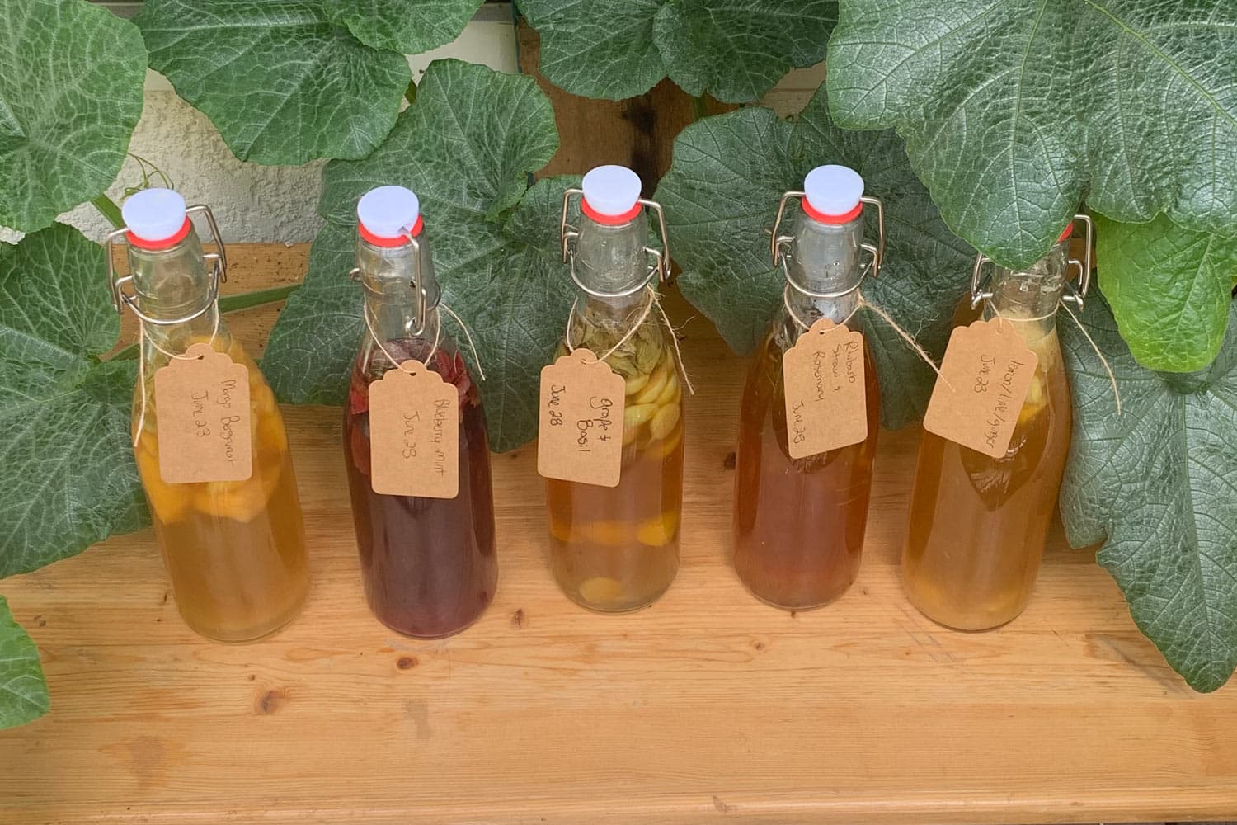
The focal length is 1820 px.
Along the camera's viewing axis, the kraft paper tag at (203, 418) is eighty-six centimetres out.
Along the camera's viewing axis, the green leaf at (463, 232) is ninety-seven centimetres out.
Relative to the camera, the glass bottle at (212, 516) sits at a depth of ninety centimetres.
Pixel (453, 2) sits ninety-four centimetres from the camera.
